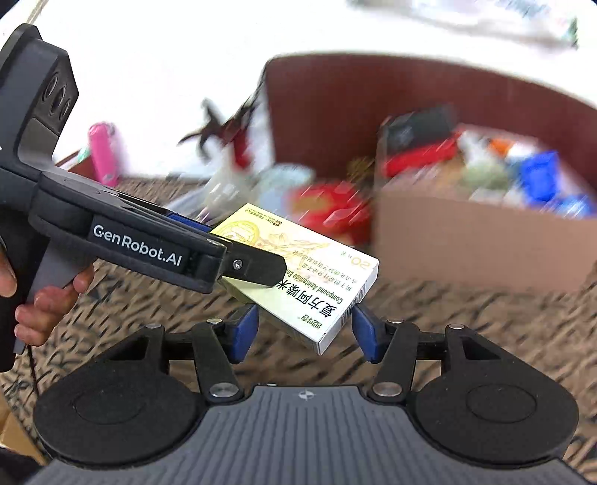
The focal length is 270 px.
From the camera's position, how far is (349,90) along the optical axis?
430mm

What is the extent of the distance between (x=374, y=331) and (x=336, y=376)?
0.452 ft

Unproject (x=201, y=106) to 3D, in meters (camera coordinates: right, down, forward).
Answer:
(-0.228, -0.295, 0.526)

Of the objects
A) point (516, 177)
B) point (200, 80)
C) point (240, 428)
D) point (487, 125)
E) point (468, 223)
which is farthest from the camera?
point (200, 80)

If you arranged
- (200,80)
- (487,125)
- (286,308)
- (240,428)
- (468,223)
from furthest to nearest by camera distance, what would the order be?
(200,80), (487,125), (468,223), (286,308), (240,428)

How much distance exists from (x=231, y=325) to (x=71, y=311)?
0.35 meters

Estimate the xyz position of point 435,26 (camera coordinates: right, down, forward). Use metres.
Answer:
(0.220, -0.368, 0.331)

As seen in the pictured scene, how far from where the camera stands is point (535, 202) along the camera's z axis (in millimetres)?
252

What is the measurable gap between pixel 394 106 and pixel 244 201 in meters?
0.30

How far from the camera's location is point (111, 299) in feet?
0.98

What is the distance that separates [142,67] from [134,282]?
52.9 centimetres

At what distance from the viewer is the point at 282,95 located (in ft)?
1.53

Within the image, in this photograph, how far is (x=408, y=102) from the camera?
1.353ft

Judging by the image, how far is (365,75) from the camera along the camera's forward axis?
16.03 inches

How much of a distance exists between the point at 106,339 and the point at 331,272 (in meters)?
0.28

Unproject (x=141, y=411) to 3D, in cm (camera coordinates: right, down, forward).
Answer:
(-3.4, 3.5, 4.2)

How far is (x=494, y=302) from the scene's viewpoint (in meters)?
0.26

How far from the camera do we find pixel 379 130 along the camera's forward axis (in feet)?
1.50

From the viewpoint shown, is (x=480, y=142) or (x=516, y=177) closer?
(x=516, y=177)

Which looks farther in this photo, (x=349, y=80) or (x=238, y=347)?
(x=349, y=80)

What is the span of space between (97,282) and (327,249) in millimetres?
366

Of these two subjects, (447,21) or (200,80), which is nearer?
(447,21)

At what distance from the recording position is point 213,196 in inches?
16.20
